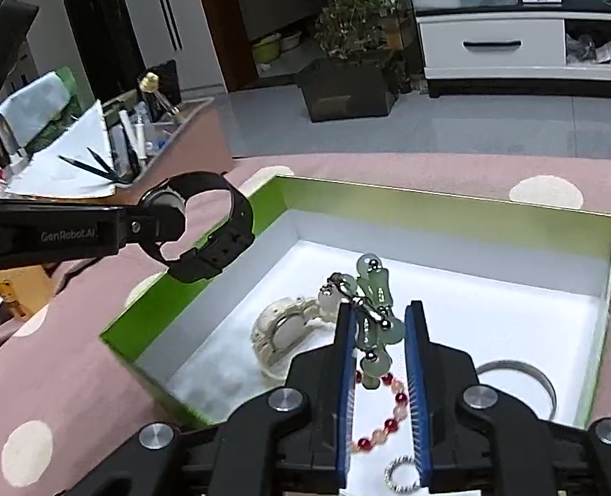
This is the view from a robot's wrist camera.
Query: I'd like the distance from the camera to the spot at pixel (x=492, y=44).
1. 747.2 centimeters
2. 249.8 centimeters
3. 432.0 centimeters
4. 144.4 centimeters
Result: 4.
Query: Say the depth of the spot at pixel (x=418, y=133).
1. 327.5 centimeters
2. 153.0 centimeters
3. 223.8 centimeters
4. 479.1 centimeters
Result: 2.
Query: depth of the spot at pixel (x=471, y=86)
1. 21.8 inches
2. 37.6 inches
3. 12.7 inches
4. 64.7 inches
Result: 4.
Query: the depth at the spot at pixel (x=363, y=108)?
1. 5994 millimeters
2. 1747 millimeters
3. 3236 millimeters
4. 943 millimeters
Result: 2.
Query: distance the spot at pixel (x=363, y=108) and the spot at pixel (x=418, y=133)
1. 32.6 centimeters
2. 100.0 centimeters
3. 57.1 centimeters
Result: 1.
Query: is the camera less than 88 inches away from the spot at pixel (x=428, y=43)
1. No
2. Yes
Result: 2.
